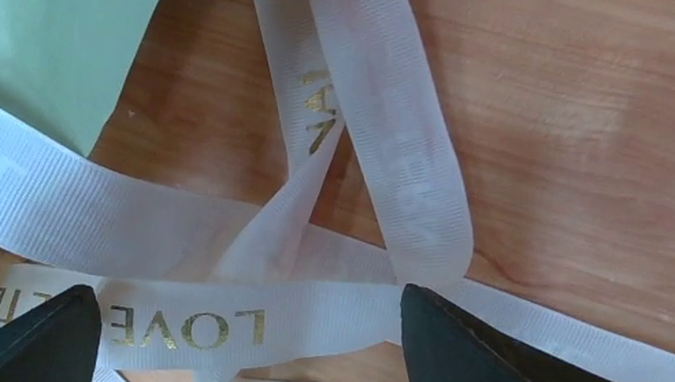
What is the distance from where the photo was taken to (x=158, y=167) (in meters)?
0.176

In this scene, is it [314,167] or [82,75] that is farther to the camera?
[314,167]

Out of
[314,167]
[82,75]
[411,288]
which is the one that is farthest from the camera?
[314,167]

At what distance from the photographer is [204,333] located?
151 mm

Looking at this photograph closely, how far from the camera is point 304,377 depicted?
0.178 m

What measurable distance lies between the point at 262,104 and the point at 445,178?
5.5 cm

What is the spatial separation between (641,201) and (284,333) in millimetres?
100

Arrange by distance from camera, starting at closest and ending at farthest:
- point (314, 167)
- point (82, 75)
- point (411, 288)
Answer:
point (82, 75)
point (411, 288)
point (314, 167)

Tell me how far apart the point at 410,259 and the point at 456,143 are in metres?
0.034

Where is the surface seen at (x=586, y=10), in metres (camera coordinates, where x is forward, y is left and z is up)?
(0.162, -0.062, 0.045)

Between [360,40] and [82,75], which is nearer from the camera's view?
[82,75]

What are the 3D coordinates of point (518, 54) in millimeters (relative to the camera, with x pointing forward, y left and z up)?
(164, -46, 35)

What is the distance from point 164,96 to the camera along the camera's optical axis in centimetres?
17.3

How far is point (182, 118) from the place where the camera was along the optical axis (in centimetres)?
17.3

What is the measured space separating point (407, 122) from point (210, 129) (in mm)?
57

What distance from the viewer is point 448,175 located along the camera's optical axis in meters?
0.165

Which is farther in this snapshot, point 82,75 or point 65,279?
point 65,279

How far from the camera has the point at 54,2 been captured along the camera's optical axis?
0.375 ft

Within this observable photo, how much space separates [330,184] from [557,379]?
0.308ft

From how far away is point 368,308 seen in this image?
170 mm

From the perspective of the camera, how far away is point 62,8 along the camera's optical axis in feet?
0.374

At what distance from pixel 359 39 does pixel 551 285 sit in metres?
0.085

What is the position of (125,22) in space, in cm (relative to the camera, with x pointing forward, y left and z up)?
(11.3, 4.2, 3.3)
